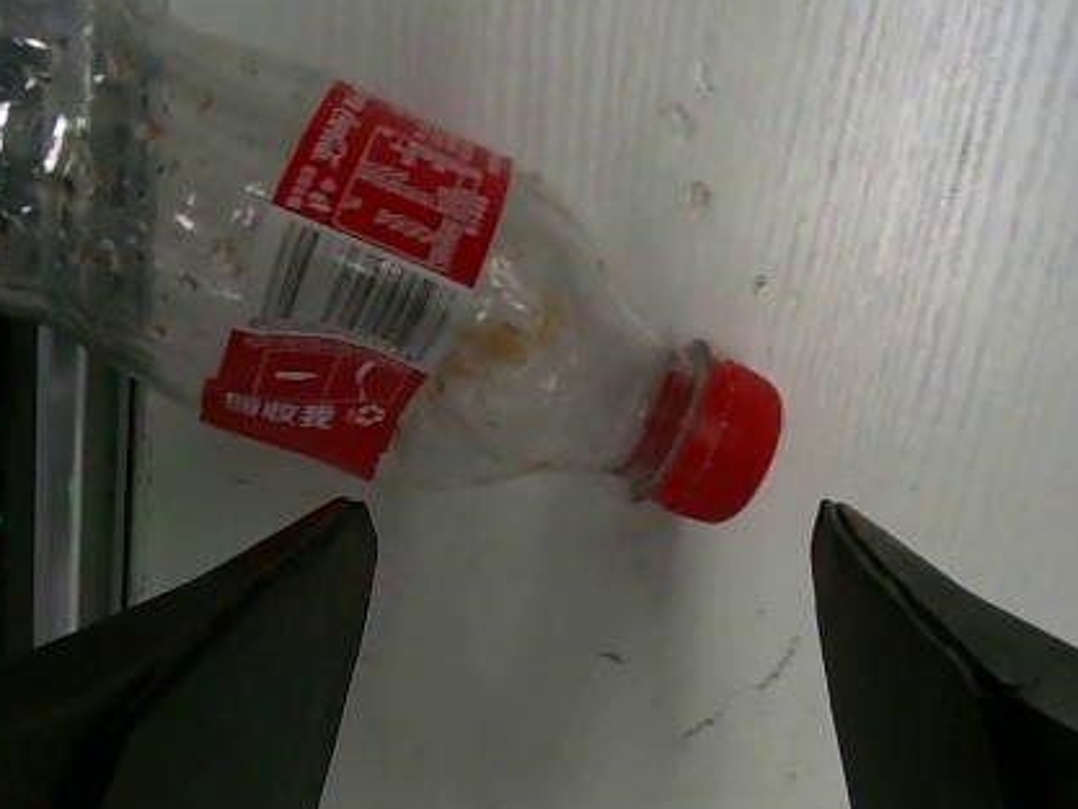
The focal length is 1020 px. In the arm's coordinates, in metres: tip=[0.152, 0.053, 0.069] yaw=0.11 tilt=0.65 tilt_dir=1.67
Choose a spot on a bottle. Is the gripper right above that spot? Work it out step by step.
Bottle: pixel (40, 156)
Spot straight below the gripper: (595, 442)
Offset right in the image ≈ -0.079 m
Offset up in the image ≈ 0.051 m
Image right, in the arm's axes = (cos(yaw), sin(yaw)) = (cos(0.11), sin(0.11)) = (0.994, 0.110)
Image up, in the arm's axes = (-sin(yaw), cos(yaw)) = (-0.110, 0.994)
Move = offset right × image right + offset up × image up = -0.079 × (0.994, 0.110) + 0.051 × (-0.110, 0.994) = (-0.084, 0.042) m
Target = tip + move = (0.152, 0.053) + (-0.084, 0.042) = (0.068, 0.095) m
Distance to move = √((-0.084)² + 0.042²) = 0.094 m
Lined up (within 0.02 m)? 0.094 ≥ 0.02, so no
